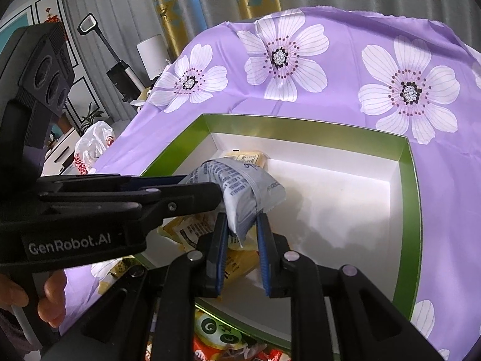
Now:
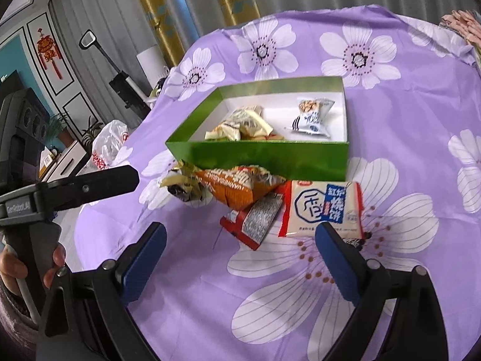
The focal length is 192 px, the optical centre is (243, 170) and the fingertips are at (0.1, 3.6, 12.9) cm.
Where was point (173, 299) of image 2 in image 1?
out of view
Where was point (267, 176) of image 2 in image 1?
[241, 351]
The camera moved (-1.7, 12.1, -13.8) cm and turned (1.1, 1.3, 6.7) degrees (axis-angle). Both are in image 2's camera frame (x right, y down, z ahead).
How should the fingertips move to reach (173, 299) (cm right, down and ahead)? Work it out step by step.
In image 1: out of view, so can't triangulate
Depth ≈ 17.3 cm
Right of the camera ≈ -8.0 cm
Down from the camera ≈ 14.7 cm
From the fingertips = (right, down, depth) - fingertips = (-8.0, 14.7, 17.3) - (0.1, 3.6, 12.9) = (-8.1, 11.1, 4.4) cm
If I closed now, would that point be between the fingertips? no
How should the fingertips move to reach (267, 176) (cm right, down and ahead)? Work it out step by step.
In image 1: (241, 351)
Lens distortion: too large to triangulate
Depth ≈ 22.6 cm
Right of the camera = (x - centre x) · depth / focal length = (267 - 243) · 22.6 / 192 = 2.8 cm
Down from the camera = (y - centre y) · depth / focal length = (176 - 170) · 22.6 / 192 = 0.7 cm
From the fingertips = (right, down, depth) - fingertips = (2.8, 0.7, 22.6) - (0.1, 3.6, 12.9) = (2.7, -2.9, 9.7) cm
If I closed now, would that point be between the fingertips? no
